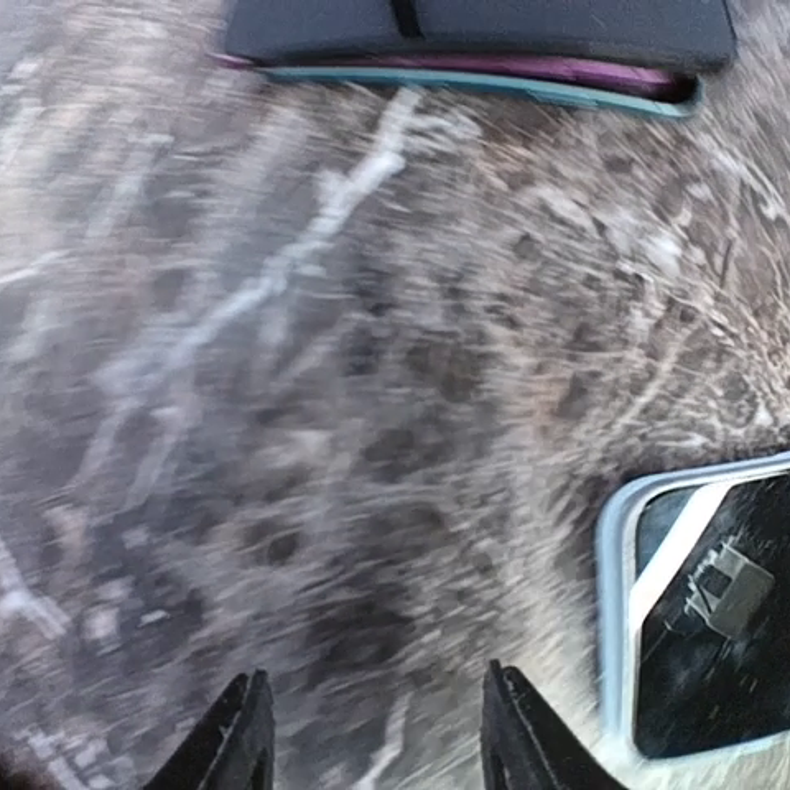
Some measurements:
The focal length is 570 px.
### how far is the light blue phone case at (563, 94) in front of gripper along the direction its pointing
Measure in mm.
104

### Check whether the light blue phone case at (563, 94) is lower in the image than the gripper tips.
no

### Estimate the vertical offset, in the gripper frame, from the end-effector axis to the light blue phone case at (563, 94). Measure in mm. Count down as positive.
-110

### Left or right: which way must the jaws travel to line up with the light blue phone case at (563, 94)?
right

